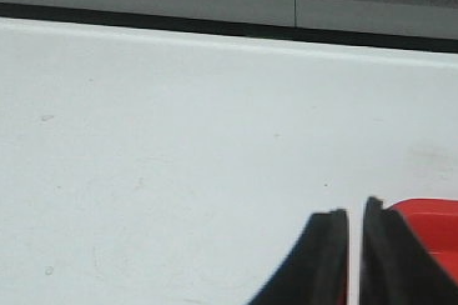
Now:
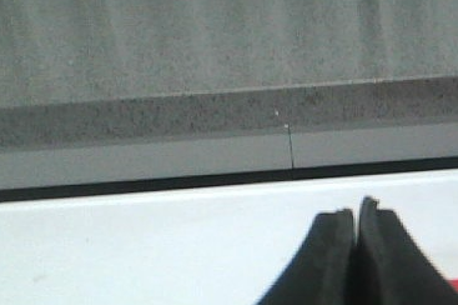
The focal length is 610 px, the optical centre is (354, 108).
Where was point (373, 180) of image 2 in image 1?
[374, 55]
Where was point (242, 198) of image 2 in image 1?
[242, 54]
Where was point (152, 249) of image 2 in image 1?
[153, 100]
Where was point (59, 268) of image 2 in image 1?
[64, 107]
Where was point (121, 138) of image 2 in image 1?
out of view
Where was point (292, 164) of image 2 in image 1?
[295, 24]
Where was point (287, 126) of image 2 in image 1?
out of view
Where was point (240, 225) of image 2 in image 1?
[238, 87]
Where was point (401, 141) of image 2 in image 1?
[407, 18]
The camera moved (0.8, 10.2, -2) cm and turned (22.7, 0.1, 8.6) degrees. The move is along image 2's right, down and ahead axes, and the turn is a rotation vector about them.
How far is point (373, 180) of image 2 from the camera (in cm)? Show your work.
In image 1: (374, 55)
Lens distortion: small
Corrected for the turn = (374, 55) rotated by (-22.7, -0.1, -8.6) degrees = (384, 300)
Disparity in y = 300 − 180 = 120 px
Pixels from centre = 300 − 108 = 192 px
Depth = (focal length × move down − pixels from centre × move ahead) / disparity = (610 × 10.2 − 192 × (-2)) / 120 = (6222 − (-384)) / 120 = 6606 / 120 = 55.0 cm
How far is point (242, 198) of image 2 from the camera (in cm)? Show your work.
In image 1: (242, 54)
Lens distortion: small
Corrected for the turn = (242, 54) rotated by (-22.7, -0.1, -8.6) degrees = (247, 320)
Disparity in y = 320 − 198 = 122 px
Pixels from centre = 320 − 108 = 212 px
Depth = (focal length × move down − pixels from centre × move ahead) / disparity = (610 × 10.2 − 212 × (-2)) / 122 = (6222 − (-424)) / 122 = 6646 / 122 = 54.5 cm
